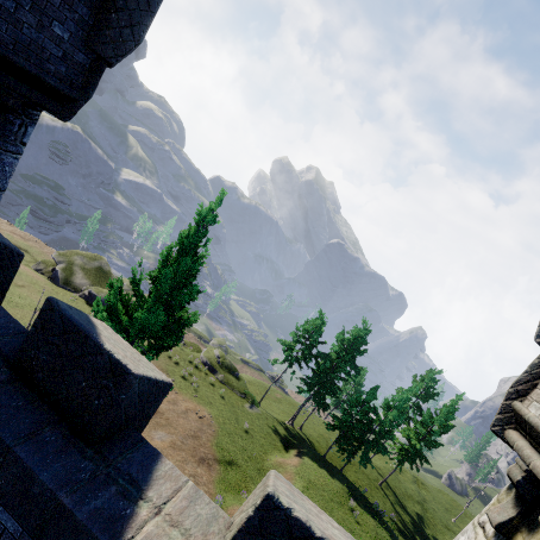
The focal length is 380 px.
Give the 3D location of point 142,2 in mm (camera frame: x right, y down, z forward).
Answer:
(-2249, -4588, 7050)

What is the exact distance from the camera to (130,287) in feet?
229

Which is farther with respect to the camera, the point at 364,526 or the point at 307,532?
the point at 364,526

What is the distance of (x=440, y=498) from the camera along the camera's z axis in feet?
154

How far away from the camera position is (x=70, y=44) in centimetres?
675

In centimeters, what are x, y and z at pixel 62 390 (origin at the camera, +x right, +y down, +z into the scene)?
(-221, 130, 386)

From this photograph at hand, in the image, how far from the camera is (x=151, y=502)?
357cm

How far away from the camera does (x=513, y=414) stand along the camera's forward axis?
17.0 feet

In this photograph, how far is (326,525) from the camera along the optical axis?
3.61 meters

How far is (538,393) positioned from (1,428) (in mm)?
6254

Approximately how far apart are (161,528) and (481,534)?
414 cm

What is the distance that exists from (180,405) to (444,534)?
32.5 metres

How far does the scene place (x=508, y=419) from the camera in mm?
5192

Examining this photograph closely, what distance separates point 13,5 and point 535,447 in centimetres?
915

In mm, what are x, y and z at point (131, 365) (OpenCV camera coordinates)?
(-1401, 981, 3706)

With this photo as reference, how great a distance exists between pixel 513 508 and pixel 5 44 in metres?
9.39

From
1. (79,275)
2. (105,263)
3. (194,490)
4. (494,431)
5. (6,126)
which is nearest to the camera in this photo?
(194,490)

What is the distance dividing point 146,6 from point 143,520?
26.1ft

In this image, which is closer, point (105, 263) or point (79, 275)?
point (79, 275)

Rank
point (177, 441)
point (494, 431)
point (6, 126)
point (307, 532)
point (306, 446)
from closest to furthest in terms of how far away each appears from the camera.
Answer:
point (307, 532) < point (494, 431) < point (6, 126) < point (177, 441) < point (306, 446)

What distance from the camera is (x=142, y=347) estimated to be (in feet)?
34.5

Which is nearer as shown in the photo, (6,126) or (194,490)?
(194,490)

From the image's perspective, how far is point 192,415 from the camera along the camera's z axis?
3017cm
